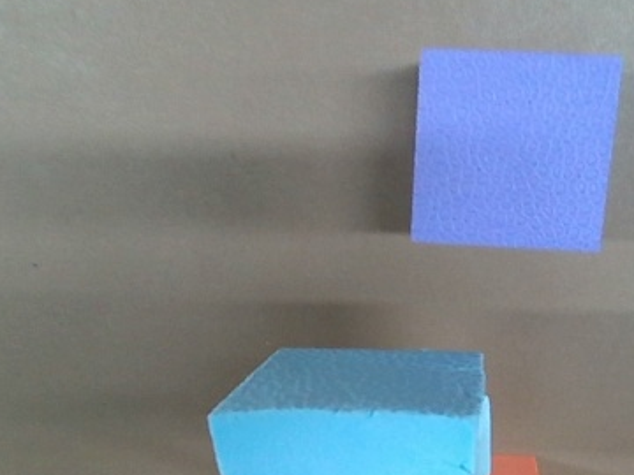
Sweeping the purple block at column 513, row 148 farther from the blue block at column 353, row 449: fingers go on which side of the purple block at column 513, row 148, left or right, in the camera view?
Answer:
left
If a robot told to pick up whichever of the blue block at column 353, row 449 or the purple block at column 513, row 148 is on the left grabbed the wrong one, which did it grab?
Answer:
the purple block
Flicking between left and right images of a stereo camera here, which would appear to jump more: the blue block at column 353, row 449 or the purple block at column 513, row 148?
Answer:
the blue block
